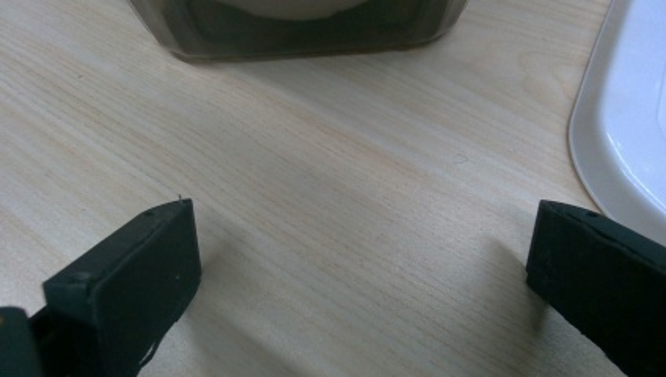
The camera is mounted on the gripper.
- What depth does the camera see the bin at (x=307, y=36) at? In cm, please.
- 12.4cm.
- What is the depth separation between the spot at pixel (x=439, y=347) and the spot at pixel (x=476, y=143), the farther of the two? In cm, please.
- 2.9cm.
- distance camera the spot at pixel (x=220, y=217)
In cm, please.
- 10.5cm.
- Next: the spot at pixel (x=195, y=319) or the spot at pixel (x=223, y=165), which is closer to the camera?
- The spot at pixel (x=195, y=319).
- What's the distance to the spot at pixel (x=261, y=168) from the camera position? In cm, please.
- 11.3cm.
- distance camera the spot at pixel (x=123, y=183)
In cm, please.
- 11.0cm.
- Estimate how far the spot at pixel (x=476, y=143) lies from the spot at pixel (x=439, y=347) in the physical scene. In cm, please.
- 6.7cm.
